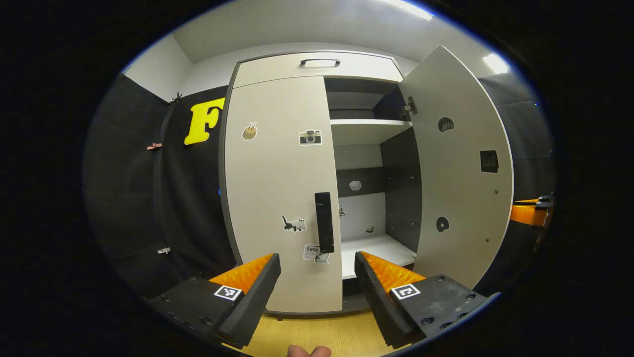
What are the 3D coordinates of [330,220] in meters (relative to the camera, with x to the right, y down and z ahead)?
(0.030, 0.091, 0.305)

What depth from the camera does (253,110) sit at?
340 millimetres

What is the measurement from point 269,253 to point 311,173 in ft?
0.790

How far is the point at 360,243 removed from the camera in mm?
596

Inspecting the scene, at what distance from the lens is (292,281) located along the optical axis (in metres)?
0.341

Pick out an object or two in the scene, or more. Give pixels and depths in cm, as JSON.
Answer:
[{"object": "shoe cabinet", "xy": [317, 67], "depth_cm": 35.6}]

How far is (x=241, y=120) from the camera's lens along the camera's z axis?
1.109 ft

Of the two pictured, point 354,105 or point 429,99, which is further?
point 354,105

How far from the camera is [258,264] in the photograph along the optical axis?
0.115m

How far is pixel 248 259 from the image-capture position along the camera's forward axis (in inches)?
13.25

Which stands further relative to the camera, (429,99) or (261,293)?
(429,99)

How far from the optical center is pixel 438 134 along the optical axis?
26.0 cm

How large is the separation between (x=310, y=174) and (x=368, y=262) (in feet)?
0.829

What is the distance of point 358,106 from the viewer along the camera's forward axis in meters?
0.605

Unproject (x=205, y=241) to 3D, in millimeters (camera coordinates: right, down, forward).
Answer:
(-652, 411, 708)

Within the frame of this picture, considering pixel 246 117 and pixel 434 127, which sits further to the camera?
pixel 246 117

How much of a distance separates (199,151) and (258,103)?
0.635 meters

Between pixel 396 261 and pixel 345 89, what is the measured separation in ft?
2.138
